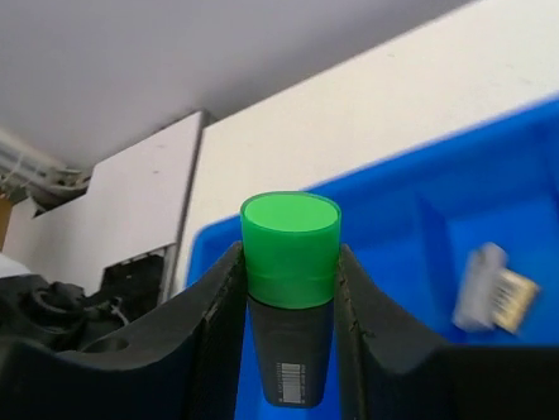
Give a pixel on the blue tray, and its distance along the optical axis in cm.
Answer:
[415, 204], 30.7 cm

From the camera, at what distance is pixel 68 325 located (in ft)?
1.414

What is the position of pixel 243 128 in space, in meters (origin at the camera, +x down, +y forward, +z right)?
(-0.094, 0.575, -0.041)

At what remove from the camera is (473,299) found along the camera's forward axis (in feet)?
0.938

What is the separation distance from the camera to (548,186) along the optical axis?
0.989 ft

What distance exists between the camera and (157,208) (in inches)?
23.73

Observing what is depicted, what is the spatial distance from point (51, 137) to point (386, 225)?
1.847 ft

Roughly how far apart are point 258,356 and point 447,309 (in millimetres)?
164

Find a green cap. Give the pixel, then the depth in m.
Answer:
(288, 246), 0.125 m

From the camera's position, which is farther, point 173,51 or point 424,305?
point 173,51

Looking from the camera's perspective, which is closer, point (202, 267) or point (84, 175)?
point (202, 267)

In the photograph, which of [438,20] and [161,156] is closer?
[438,20]

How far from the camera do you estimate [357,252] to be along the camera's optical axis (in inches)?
15.22

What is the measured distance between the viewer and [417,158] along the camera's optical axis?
0.950 feet

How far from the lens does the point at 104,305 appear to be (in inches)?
18.98

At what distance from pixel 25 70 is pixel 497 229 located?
1.885ft

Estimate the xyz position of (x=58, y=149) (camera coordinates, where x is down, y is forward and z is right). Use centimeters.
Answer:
(-8.9, 75.3, -32.6)

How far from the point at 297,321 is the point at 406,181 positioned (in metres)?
0.185

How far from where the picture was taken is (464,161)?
0.936 feet
